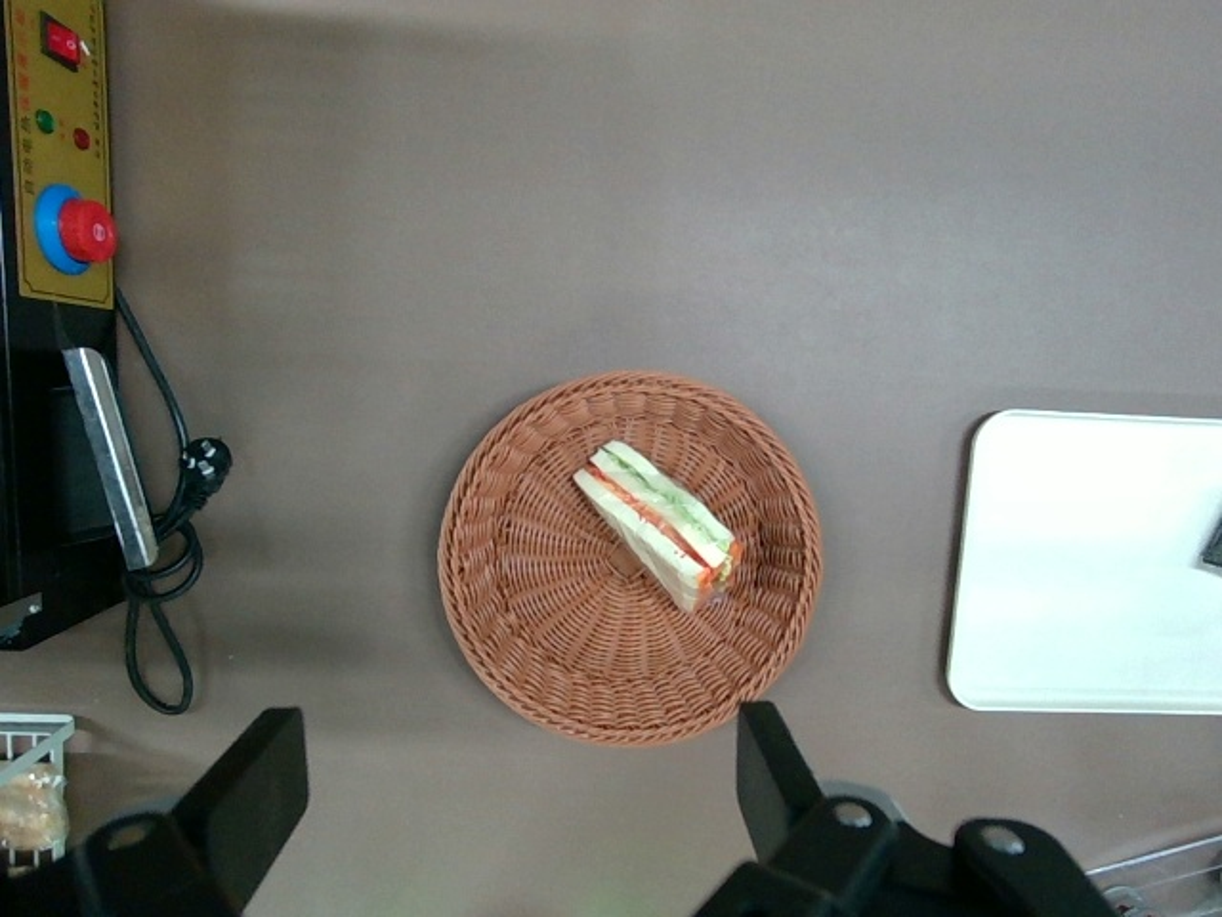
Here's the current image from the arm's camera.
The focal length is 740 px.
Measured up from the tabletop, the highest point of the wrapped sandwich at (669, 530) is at thirteen centimetres.
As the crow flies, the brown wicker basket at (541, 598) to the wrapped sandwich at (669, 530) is fifteen centimetres.
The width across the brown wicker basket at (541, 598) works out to twenty-nine centimetres.
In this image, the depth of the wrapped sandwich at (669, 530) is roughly fifty-one centimetres.
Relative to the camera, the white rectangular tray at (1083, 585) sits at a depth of sixty-five centimetres.
